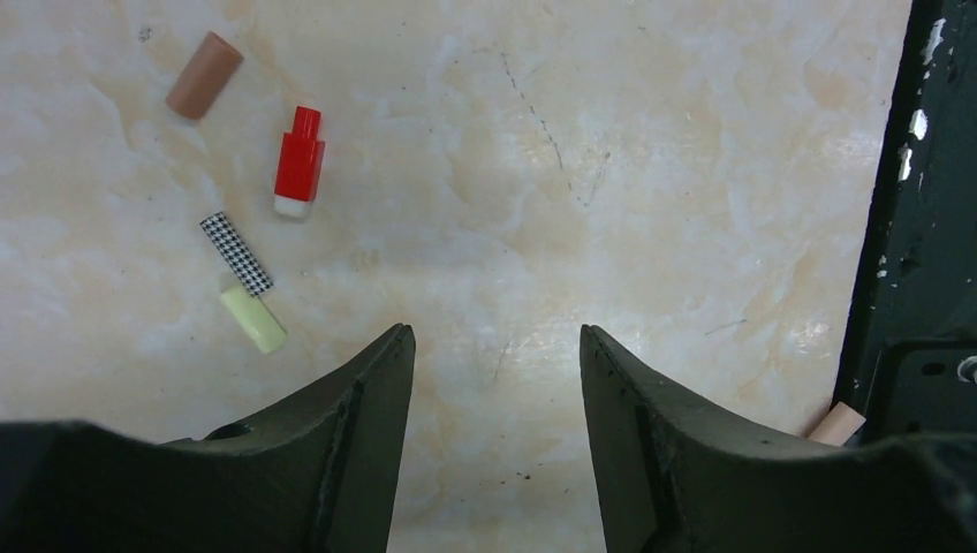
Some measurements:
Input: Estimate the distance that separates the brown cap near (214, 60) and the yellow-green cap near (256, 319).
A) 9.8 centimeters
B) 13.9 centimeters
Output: A
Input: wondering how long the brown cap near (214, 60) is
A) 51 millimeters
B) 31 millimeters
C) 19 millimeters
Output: B
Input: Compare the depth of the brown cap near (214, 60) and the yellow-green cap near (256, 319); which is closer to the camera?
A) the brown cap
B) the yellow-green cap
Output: A
